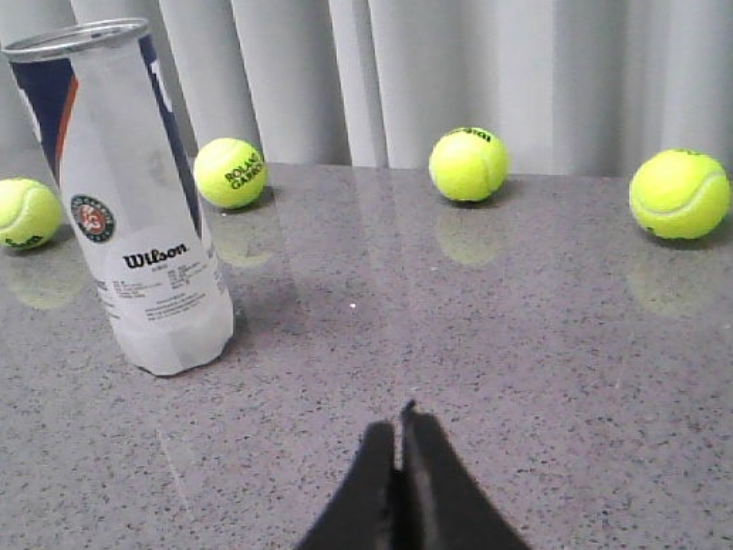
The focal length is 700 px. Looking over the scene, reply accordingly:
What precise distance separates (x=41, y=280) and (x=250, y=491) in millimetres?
353

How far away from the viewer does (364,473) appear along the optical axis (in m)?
0.093

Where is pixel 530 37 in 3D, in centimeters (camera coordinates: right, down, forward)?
(14.3, -20.6, 60.7)

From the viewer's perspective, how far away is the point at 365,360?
0.440m

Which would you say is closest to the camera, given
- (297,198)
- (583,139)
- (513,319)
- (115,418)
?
(115,418)

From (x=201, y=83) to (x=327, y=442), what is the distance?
1.731ft

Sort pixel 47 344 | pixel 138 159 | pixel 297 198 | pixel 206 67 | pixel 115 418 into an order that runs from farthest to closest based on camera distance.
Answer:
pixel 206 67 > pixel 297 198 > pixel 47 344 > pixel 115 418 > pixel 138 159

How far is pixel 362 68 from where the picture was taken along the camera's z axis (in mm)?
687

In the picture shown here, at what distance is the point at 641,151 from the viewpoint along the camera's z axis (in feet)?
2.097

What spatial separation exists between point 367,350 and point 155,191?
0.530ft

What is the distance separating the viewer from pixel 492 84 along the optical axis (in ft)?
2.155

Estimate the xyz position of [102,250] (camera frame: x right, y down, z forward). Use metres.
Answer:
(-0.147, -0.013, 0.398)

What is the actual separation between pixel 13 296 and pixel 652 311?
49.5 cm

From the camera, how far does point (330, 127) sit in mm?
759

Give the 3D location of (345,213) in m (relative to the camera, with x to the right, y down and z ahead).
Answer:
(-0.019, -0.057, 0.655)

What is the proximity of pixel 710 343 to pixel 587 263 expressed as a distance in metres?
0.121

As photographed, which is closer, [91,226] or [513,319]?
[91,226]

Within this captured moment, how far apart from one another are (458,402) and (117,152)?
0.226 m

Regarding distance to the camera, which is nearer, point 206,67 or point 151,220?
point 151,220

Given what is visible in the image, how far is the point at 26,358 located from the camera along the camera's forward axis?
503 mm

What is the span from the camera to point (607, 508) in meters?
0.312

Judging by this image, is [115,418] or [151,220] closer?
[151,220]

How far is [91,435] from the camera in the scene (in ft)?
1.343
